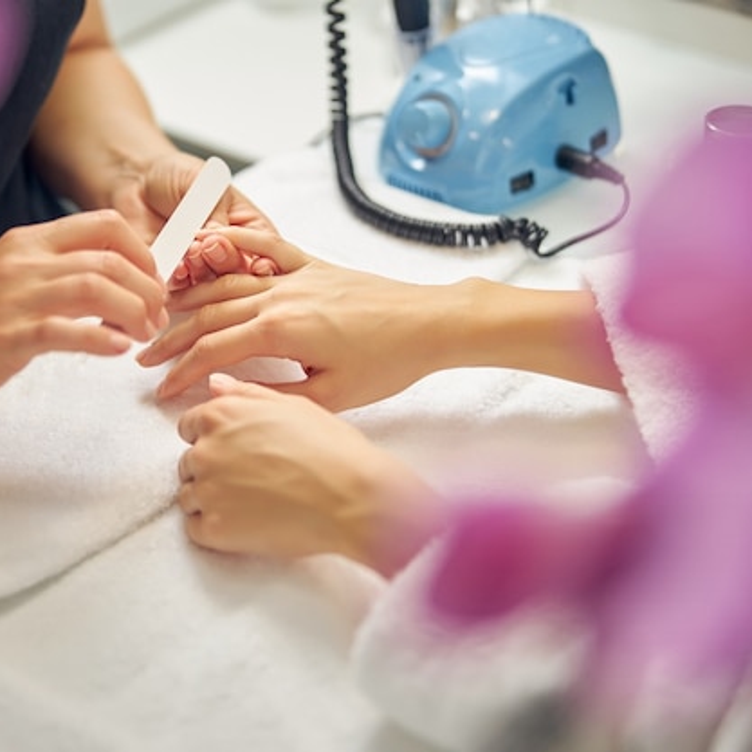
Input: Judging by the image, how wide do you think the white nail file seen at (190, 215) is? Tell me briefly.
Output: Maybe 0.02 meters.
Input: Give your best guess for how wide the blue nail drill machine is. Tell me briefly.
Output: 0.13 meters or so.
Input: In this picture, how far from the camera is the blue nail drill machine? Tell me briefly.
Output: 1.34 meters.
